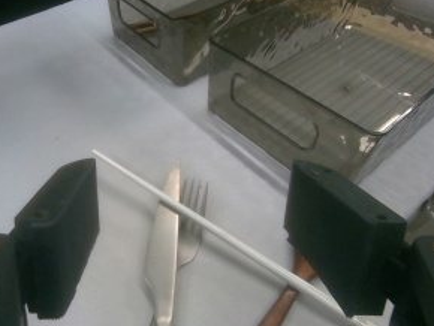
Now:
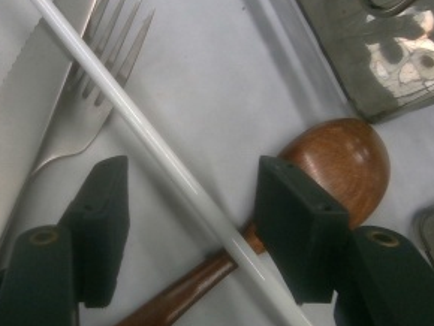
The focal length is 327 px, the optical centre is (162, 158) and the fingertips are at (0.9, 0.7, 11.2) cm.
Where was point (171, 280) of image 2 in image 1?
[268, 308]
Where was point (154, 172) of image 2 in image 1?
[234, 258]
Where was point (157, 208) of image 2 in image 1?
[243, 276]
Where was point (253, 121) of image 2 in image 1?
[274, 218]
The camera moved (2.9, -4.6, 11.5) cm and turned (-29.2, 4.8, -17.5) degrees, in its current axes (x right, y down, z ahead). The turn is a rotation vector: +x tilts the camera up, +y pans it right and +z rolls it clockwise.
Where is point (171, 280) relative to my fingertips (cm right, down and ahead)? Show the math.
Same point in image 1: (268, 308)
Lens distortion: small
Without the rotation = (268, 308) rotated by (29.2, -4.8, 17.5) degrees = (209, 151)
Parallax in y = 151 − 280 = -129 px
Pixels from centre = 151 − 158 = -7 px
Depth = (focal length × move down − pixels from centre × move ahead) ÷ parallax = (327 × (-4.6) − (-7) × 11.5) ÷ (-129) = (-1504.2 − (-80.5)) ÷ (-129) = -1423.7 ÷ (-129) = 11.0 cm
Right of the camera = (x − centre x) × depth ÷ focal length = (171 − 162) × 11.0 ÷ 327 = 0.3 cm
Down from the camera = (y − centre y) × depth ÷ focal length = (280 − 158) × 11.0 ÷ 327 = 4.1 cm
Offset = (right, down, depth) − fingertips = (0.3, 4.1, 11.0) − (0.9, 0.7, 11.2) = (-0.6, 3.4, -0.2) cm
Is that point where the fingertips would close? no
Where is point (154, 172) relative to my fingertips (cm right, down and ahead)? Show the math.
Same point in image 1: (234, 258)
Lens distortion: small
Without the rotation = (234, 258) rotated by (29.2, -4.8, 17.5) degrees = (197, 102)
Parallax in y = 102 − 172 = -70 px
Pixels from centre = 102 − 158 = -56 px
Depth = (focal length × move down − pixels from centre × move ahead) ÷ parallax = (327 × (-4.6) − (-56) × 11.5) ÷ (-70) = (-1504.2 − (-644)) ÷ (-70) = -860.2 ÷ (-70) = 12.3 cm
Right of the camera = (x − centre x) × depth ÷ focal length = (154 − 162) × 12.3 ÷ 327 = -0.3 cm
Down from the camera = (y − centre y) × depth ÷ focal length = (172 − 158) × 12.3 ÷ 327 = 0.5 cm
Offset = (right, down, depth) − fingertips = (-0.3, 0.5, 12.3) − (0.9, 0.7, 11.2) = (-1.2, -0.2, 1.1) cm
Is that point where the fingertips would close? maybe
